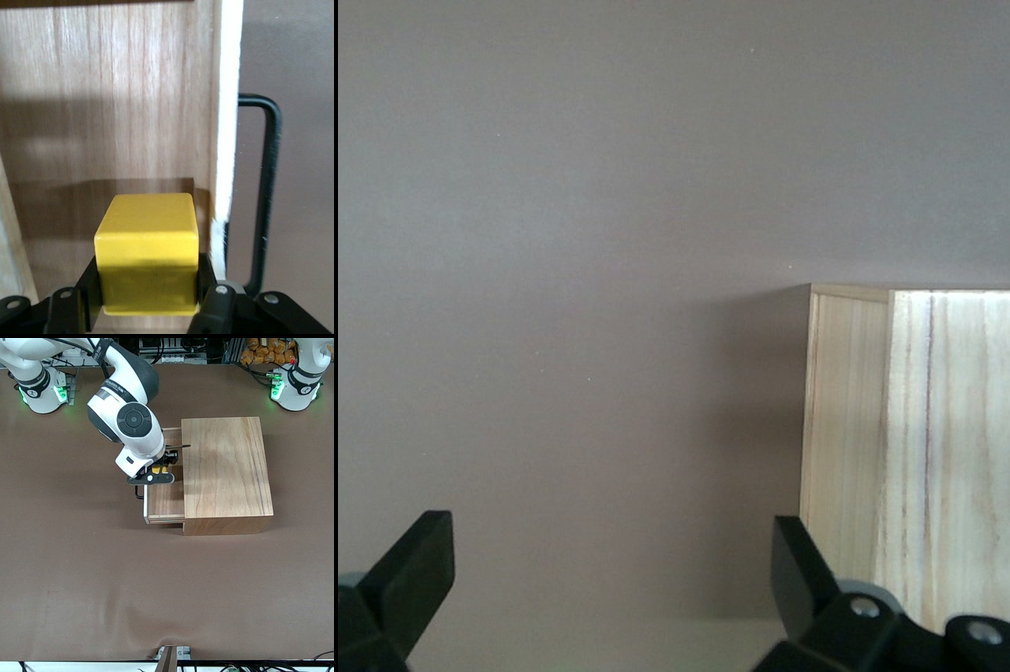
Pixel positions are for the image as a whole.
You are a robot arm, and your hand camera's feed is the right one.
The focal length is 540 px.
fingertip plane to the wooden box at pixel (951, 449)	25cm
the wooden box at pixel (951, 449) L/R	Right
